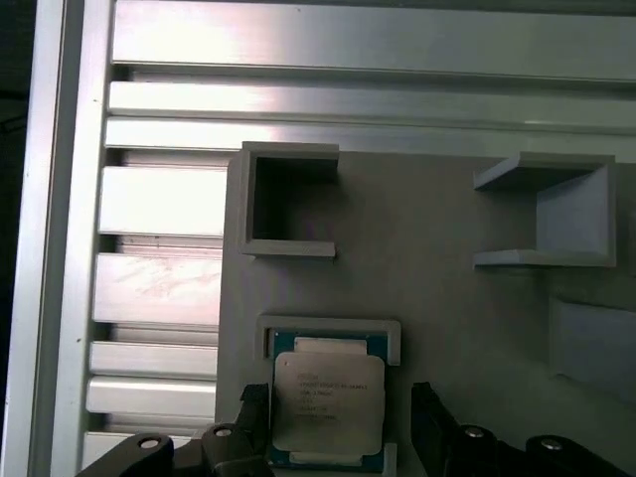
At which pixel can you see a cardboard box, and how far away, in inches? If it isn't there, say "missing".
missing
Find the depth of point (134, 265). Use inches. Digits only.
7.0
Check whether the camera can see a grey fixture. Write 1 for yes and 0 for no.
1
Can you see the cpu? Write 1 for yes and 0 for no.
1
